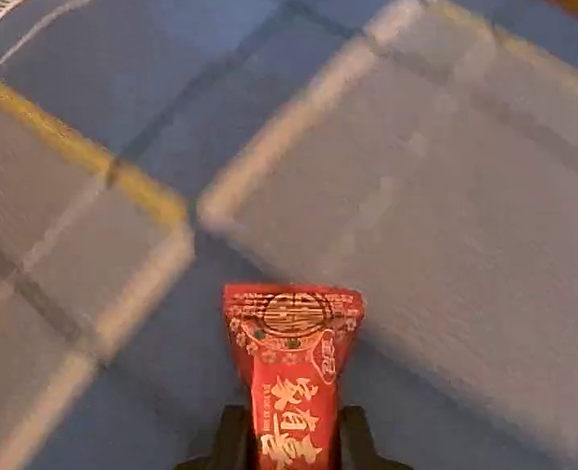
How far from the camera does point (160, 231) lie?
5.87 inches

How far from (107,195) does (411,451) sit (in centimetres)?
12.1

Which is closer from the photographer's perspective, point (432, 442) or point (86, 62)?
point (432, 442)

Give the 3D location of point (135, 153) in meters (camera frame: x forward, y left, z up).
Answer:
(0.164, 0.052, 0.028)

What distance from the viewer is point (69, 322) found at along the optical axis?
134 millimetres

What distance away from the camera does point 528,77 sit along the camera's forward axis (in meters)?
0.191

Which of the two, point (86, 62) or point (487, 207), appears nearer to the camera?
point (487, 207)

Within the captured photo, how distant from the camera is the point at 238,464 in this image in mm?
92

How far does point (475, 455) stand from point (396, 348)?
3.8 centimetres

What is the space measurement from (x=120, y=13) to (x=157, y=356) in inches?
6.33

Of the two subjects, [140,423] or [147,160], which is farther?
[147,160]

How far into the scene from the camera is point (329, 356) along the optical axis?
0.118m

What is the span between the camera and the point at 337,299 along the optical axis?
0.425 ft

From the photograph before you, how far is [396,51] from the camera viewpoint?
0.635 ft

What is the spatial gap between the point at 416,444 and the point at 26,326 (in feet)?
0.386

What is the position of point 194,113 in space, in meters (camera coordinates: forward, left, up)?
(0.173, 0.033, 0.044)

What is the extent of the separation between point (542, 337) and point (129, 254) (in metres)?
0.128

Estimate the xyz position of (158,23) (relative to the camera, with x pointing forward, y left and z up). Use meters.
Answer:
(0.199, 0.057, 0.094)

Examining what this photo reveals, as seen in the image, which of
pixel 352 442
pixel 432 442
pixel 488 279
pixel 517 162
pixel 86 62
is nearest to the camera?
pixel 352 442

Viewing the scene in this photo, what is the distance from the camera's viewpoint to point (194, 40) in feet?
0.633

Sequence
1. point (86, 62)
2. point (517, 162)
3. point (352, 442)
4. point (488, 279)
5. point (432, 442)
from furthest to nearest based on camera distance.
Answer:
point (86, 62), point (517, 162), point (488, 279), point (432, 442), point (352, 442)

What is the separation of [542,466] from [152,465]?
0.108 m

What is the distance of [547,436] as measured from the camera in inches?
4.72
